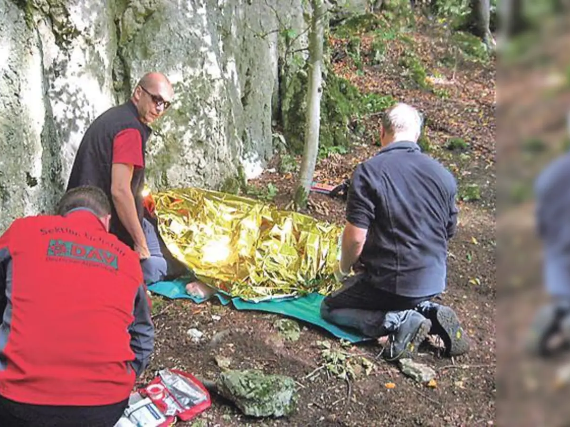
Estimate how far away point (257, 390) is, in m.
3.03
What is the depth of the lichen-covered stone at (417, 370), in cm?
341.4
